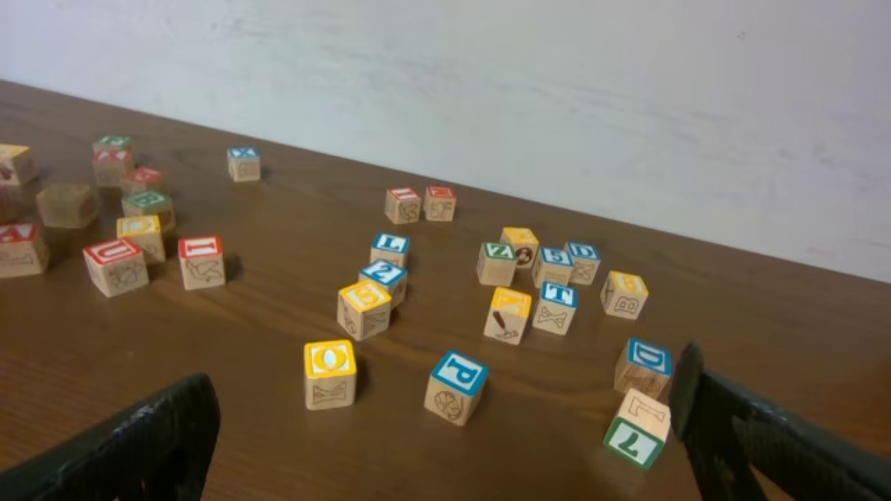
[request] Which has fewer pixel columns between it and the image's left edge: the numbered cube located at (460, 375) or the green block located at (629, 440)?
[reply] the numbered cube
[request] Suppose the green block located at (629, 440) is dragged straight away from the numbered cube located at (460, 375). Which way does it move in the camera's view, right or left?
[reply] right
